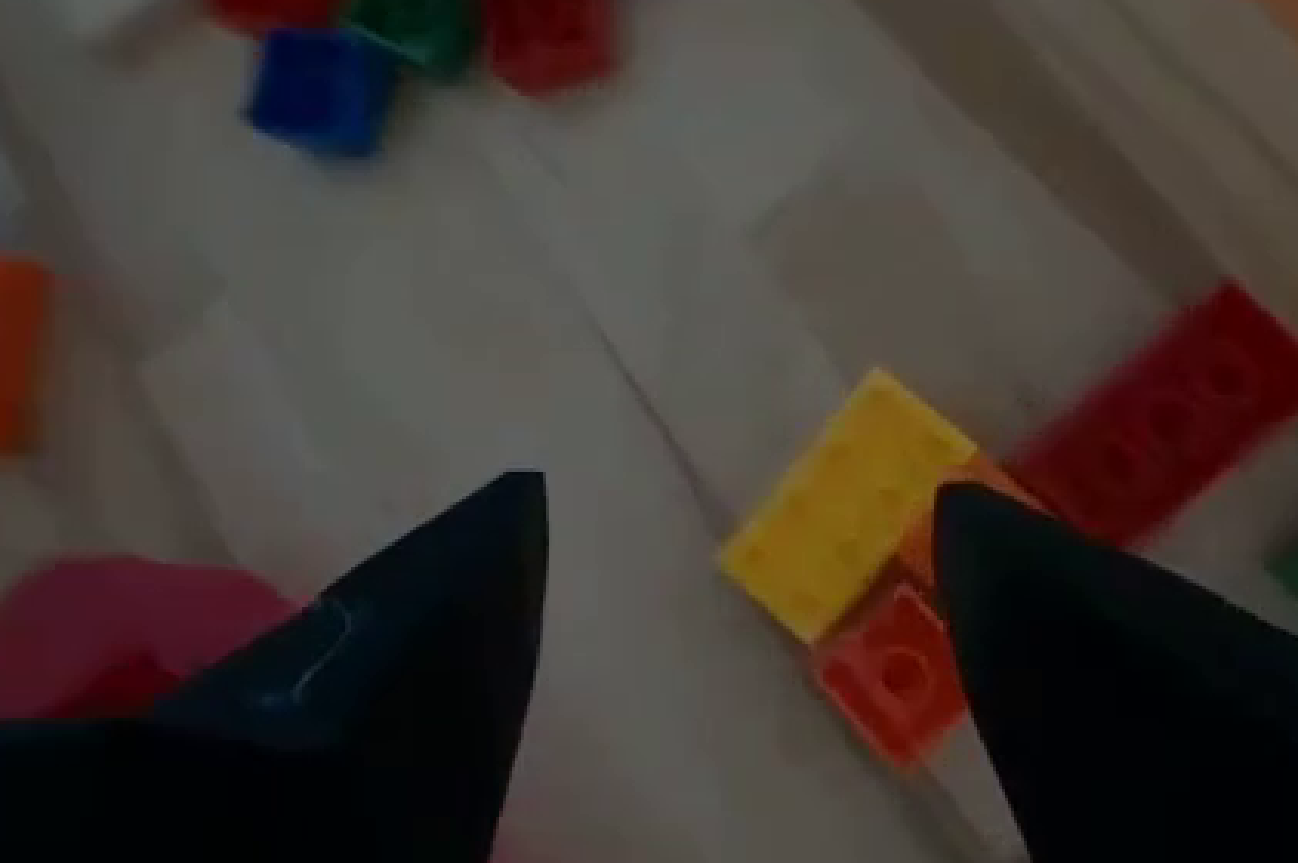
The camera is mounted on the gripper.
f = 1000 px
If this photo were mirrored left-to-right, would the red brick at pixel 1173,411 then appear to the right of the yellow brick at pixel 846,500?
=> no
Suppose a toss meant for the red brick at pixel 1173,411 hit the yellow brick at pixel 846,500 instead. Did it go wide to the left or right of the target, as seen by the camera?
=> left
